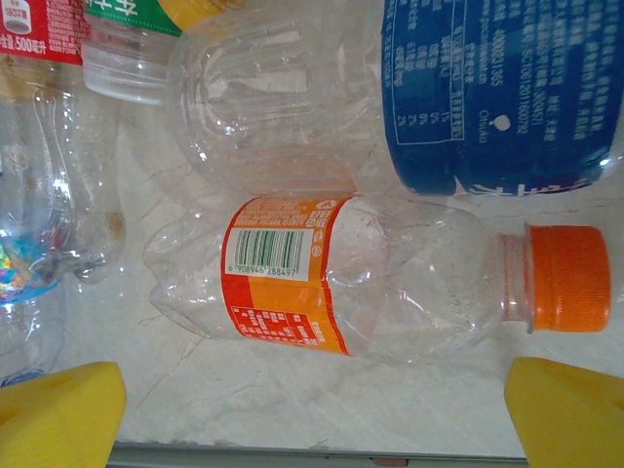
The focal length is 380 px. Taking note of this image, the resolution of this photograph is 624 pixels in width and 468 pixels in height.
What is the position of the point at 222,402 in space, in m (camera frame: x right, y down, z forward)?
(-0.053, 0.105, 0.239)

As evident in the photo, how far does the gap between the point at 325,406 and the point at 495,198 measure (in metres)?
0.134

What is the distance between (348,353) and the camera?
128 mm

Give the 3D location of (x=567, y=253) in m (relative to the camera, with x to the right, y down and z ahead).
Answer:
(0.067, 0.005, 0.098)

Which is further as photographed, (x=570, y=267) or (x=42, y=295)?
(x=42, y=295)

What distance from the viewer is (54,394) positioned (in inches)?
2.88

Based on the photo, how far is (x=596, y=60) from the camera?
0.069 meters

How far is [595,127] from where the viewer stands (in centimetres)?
7.4

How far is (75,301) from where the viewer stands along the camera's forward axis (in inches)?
11.70

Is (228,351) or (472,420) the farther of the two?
(228,351)

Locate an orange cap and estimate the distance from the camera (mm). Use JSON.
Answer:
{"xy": [569, 279], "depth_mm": 97}

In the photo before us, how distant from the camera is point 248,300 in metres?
0.129

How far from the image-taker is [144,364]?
272mm

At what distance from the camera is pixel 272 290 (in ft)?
0.404

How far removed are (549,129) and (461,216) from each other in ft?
0.116

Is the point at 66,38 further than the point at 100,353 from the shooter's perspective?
No

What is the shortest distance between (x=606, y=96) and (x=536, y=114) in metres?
0.011

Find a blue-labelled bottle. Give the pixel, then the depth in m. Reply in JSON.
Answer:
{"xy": [497, 97], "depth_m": 0.078}

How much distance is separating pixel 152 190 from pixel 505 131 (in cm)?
19.8

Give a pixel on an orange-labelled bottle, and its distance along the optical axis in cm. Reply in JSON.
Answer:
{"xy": [371, 279], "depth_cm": 11.1}
